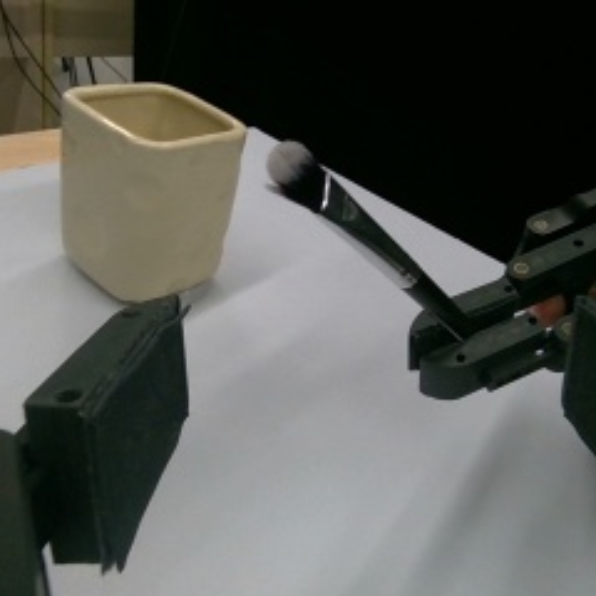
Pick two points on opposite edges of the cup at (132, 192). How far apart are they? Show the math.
Actual size ≈ 9.8 cm
Edge pixels: (60, 192), (234, 192)
Size in the image = 234 - 60 = 174 px
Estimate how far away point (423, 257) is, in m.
0.48
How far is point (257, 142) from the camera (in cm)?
59.9
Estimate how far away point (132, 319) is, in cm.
8.8
